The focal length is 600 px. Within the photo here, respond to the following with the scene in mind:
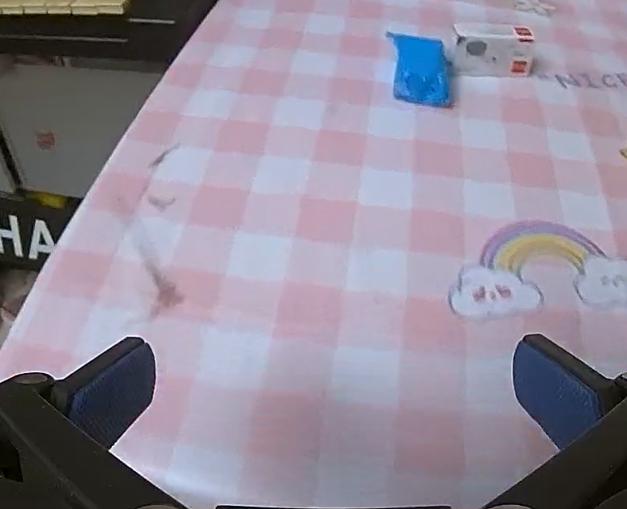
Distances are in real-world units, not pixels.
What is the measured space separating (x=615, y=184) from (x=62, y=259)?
0.966 feet

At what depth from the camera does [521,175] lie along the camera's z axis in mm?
314

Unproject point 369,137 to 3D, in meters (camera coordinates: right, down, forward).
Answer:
(0.031, -0.064, 0.331)

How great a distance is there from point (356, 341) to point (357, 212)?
0.239ft

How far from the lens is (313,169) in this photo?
0.315 metres

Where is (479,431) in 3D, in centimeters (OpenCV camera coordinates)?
(6.4, 7.0, 22.3)

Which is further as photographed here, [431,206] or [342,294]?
[431,206]

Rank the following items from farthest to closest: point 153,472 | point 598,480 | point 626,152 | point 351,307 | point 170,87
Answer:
1. point 170,87
2. point 626,152
3. point 351,307
4. point 153,472
5. point 598,480

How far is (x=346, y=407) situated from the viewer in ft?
0.755

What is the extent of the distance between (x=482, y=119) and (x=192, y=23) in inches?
8.85

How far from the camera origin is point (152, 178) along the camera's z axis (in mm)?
309

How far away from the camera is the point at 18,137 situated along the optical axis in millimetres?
1077

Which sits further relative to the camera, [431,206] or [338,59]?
[338,59]

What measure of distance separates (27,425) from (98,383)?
29 mm

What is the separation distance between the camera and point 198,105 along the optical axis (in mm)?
348

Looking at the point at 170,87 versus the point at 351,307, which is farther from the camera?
the point at 170,87

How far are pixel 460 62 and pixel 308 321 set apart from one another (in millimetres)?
209

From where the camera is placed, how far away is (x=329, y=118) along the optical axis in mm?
342

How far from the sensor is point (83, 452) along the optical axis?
0.076 metres

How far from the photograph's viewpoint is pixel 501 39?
353 millimetres

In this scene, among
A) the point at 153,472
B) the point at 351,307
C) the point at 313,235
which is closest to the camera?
the point at 153,472

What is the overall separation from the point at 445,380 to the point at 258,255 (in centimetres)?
10.1

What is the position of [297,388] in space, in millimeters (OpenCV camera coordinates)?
(-6, 53, 236)
